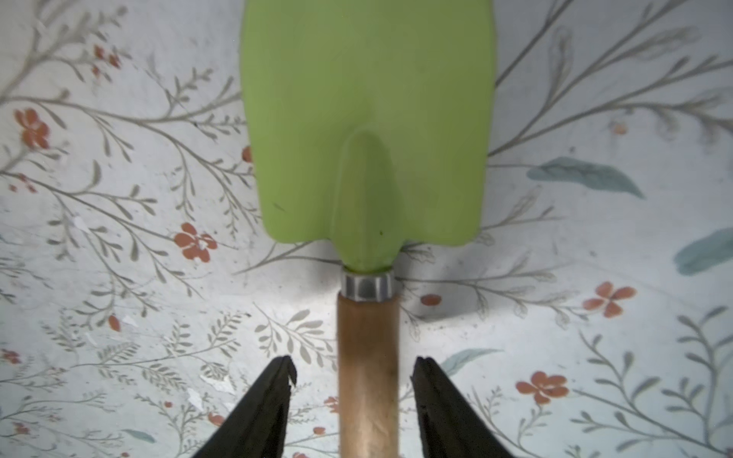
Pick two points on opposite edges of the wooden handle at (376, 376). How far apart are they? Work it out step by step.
Physical size ≈ 2.1 cm
Edges: (338, 376), (398, 376)
Size in the image = 398 - 338 = 60 px
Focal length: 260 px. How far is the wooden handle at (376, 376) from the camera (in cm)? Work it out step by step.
Depth = focal length · physical size / size in the image = 260 · 2.1 / 60 = 9.1 cm
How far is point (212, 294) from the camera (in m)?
0.125
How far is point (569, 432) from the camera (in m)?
0.123
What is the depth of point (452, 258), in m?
0.100
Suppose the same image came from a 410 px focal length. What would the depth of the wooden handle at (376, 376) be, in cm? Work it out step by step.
Depth = focal length · physical size / size in the image = 410 · 2.1 / 60 = 14.3 cm
